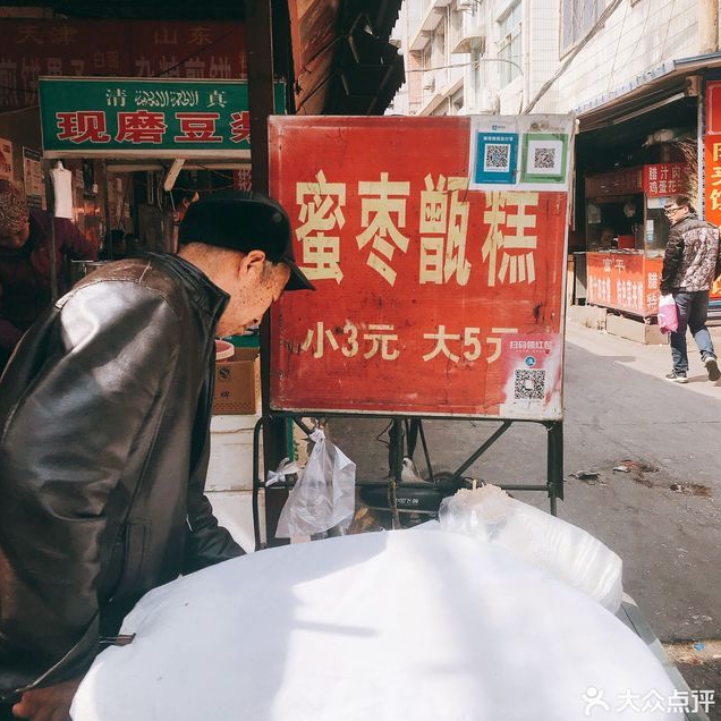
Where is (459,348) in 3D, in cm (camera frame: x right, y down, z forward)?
(42, -5, 296)

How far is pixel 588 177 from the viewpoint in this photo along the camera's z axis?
15.6 m

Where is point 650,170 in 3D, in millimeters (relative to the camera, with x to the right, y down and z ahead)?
(5049, -3309, 12185)

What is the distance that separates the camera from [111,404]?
4.44 ft

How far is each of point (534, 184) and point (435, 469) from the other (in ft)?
11.3

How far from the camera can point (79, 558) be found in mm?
1315

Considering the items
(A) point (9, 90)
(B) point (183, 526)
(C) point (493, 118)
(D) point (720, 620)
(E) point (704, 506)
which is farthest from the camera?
(A) point (9, 90)

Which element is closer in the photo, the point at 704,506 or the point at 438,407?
the point at 438,407

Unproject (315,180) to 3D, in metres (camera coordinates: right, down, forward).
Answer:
(-0.18, -0.74, 2.89)

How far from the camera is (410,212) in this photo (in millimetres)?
2860

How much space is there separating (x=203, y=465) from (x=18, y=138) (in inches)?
211

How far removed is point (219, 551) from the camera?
6.64 ft

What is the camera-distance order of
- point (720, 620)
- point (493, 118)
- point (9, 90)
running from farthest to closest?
point (9, 90) → point (720, 620) → point (493, 118)

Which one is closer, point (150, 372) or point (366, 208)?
point (150, 372)

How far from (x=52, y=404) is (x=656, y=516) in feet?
14.7

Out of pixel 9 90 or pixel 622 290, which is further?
pixel 622 290

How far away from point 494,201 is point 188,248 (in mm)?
1483

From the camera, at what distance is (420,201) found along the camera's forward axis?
285 cm

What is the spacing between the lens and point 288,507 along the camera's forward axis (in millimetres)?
2794

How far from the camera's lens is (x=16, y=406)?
133 centimetres

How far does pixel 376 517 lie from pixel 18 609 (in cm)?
219

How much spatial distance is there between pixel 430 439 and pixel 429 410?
376 centimetres

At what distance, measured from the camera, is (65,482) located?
4.23ft
